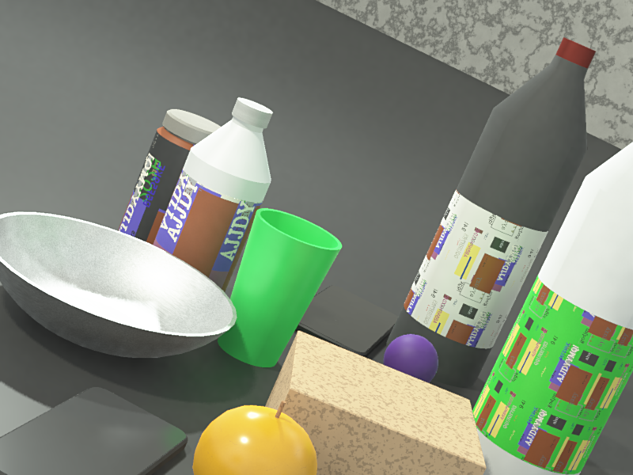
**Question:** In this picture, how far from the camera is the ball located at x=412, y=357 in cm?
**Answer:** 98.6

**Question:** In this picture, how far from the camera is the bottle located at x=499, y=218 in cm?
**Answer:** 102.6

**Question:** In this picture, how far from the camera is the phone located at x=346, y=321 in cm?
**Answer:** 109.2

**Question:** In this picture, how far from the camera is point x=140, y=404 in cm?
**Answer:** 77.8

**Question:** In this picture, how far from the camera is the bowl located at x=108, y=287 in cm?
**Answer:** 92.3

